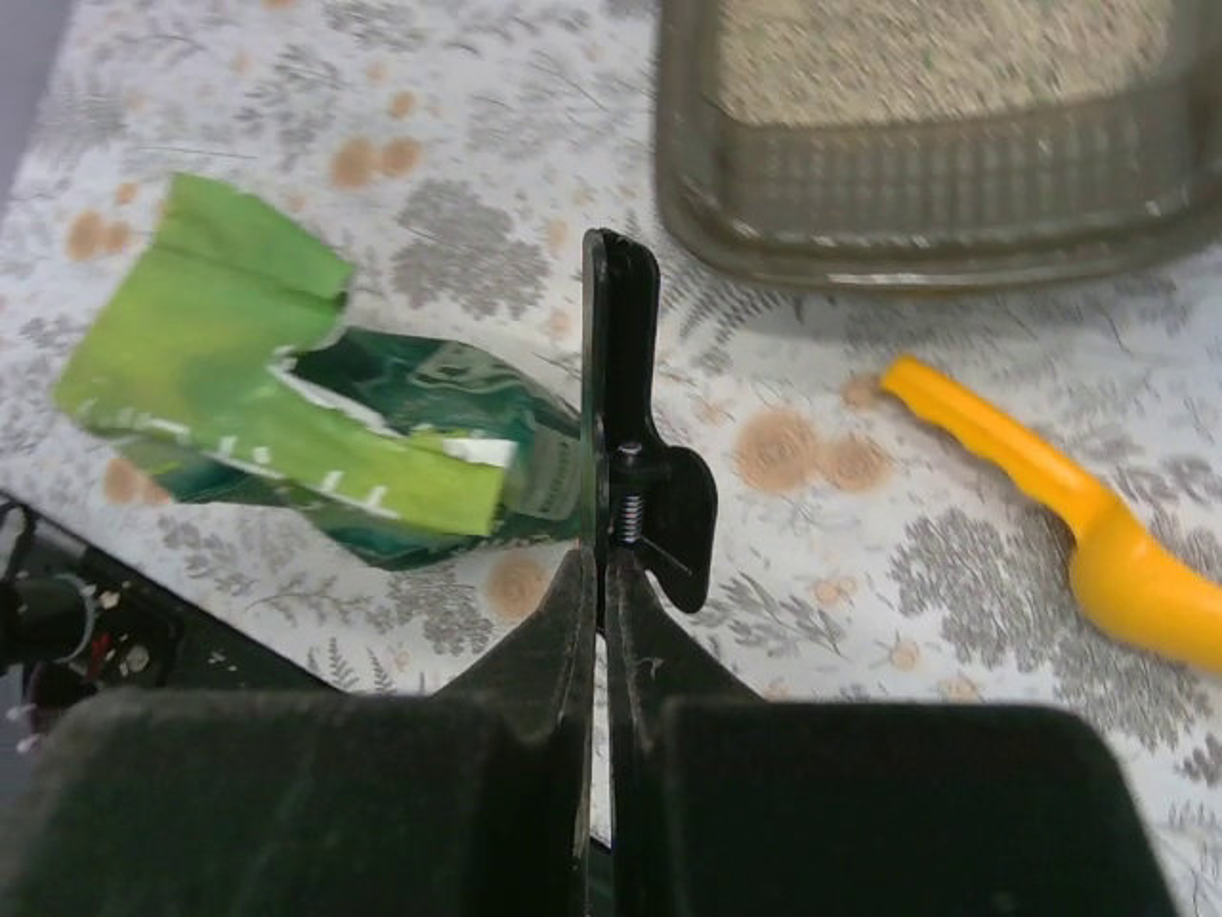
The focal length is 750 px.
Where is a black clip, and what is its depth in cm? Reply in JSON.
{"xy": [652, 491], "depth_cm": 14.8}
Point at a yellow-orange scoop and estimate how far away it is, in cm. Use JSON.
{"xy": [1131, 587], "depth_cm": 29.9}
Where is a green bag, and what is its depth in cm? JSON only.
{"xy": [222, 373], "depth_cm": 30.1}
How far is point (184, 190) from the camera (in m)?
0.34
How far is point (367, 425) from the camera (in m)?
0.28
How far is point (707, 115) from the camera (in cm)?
33.8
